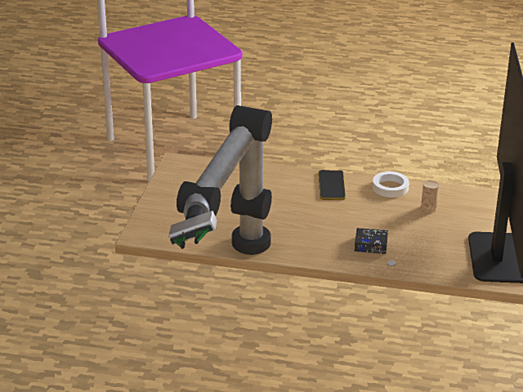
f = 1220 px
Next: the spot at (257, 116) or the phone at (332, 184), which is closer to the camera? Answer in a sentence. In this photo, of the spot at (257, 116) and the phone at (332, 184), the one closer to the camera is the spot at (257, 116).
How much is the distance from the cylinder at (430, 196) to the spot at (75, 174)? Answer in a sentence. The distance of the cylinder at (430, 196) from the spot at (75, 174) is about 180 centimeters.
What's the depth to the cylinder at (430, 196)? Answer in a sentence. The distance from the camera to the cylinder at (430, 196) is 338 centimeters.
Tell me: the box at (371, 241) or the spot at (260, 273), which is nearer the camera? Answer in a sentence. Between the box at (371, 241) and the spot at (260, 273), the one closer to the camera is the box at (371, 241).
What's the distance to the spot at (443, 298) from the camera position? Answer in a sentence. Relative to the camera, the spot at (443, 298) sits at a depth of 407 centimeters.
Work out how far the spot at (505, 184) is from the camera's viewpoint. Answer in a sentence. The range from the camera to the spot at (505, 184) is 307 centimeters.
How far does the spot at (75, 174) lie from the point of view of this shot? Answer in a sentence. The depth of the spot at (75, 174) is 473 centimeters.
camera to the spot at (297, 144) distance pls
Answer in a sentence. The spot at (297, 144) has a depth from the camera of 493 centimeters.
